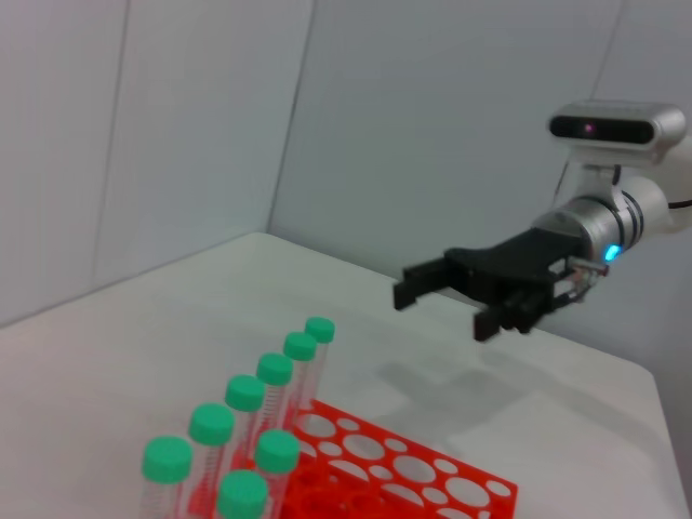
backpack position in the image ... Backpack not visible
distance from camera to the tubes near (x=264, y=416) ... 15 in
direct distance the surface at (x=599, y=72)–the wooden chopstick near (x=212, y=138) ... No wooden chopstick visible
